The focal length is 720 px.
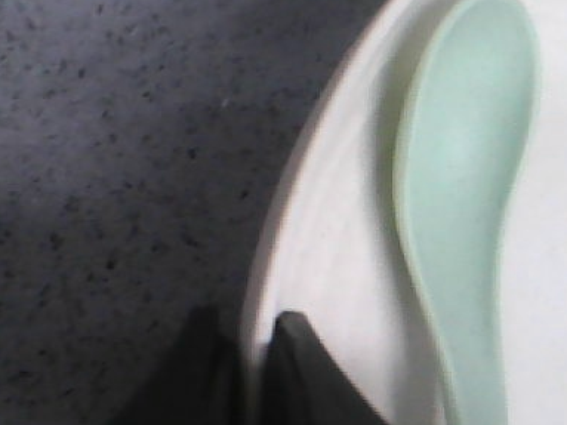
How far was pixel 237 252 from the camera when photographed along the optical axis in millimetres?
210

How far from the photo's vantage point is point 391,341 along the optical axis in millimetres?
167

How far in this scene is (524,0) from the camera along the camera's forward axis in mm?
183

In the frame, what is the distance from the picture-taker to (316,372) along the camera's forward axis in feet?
0.323

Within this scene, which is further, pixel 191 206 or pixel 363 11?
pixel 363 11

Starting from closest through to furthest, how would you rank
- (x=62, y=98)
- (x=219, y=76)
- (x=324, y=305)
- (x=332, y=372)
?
(x=332, y=372), (x=324, y=305), (x=62, y=98), (x=219, y=76)

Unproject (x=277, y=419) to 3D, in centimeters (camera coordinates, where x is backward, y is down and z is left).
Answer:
(-10.1, 2.9, 0.1)

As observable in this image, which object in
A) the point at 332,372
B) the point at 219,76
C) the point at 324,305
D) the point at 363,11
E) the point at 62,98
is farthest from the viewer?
the point at 363,11

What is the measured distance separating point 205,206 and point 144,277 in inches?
1.06

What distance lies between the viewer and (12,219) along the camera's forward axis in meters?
0.178

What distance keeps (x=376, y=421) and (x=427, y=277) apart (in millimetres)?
87

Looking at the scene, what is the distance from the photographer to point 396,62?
0.161 m

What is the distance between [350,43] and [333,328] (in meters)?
0.117

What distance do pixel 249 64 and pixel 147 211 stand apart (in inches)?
2.19

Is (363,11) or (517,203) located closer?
(517,203)

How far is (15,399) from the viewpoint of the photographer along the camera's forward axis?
0.570 feet

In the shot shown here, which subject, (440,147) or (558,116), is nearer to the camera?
(440,147)

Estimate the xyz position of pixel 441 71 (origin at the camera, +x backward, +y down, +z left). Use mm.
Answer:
(-168, -32, -36)

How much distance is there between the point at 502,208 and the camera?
18.5 cm

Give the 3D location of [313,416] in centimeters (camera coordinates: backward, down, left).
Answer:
(-8.7, 2.4, -0.3)

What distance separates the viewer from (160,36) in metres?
0.203

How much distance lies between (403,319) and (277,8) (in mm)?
108
